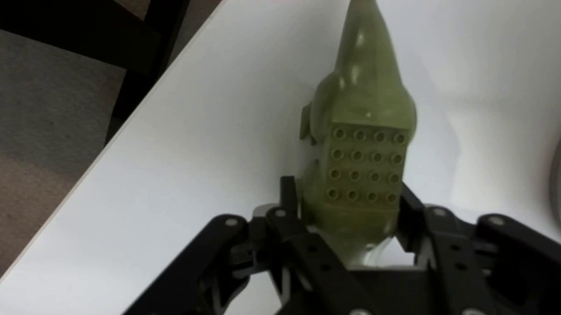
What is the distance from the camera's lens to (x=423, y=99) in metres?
0.178

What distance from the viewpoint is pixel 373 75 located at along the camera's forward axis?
13.1 centimetres

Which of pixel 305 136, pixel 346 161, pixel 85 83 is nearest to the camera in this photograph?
pixel 346 161

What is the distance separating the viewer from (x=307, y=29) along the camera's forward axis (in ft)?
0.570

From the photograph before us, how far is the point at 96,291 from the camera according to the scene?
0.191m

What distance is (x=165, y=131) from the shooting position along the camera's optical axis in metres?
0.180

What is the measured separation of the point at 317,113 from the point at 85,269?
0.538 feet

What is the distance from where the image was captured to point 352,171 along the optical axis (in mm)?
129

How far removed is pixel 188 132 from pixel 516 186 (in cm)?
18.9

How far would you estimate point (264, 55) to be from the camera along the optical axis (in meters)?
0.175

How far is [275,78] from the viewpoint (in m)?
0.177

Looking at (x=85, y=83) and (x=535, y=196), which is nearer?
(x=535, y=196)

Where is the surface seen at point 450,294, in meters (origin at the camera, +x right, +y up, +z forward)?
(0.040, -0.032, 0.075)

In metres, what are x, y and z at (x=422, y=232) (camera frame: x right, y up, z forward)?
(0.050, -0.027, 0.116)

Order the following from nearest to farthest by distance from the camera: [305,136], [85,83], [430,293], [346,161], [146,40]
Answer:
[430,293] → [346,161] → [305,136] → [146,40] → [85,83]

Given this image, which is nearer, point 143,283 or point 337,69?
point 337,69

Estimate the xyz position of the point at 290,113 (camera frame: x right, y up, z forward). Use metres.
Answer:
(0.005, 0.025, 0.179)

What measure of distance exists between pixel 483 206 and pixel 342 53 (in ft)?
0.410

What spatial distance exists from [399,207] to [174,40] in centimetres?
79.2

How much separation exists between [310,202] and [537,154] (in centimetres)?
14.2

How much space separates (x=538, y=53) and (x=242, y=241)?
0.617ft

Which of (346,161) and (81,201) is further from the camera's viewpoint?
(81,201)

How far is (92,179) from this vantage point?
183mm
